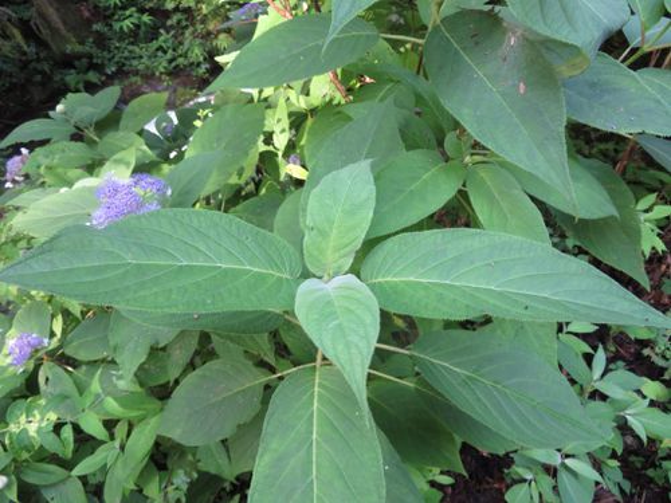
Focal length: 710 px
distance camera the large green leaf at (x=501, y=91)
20.3in
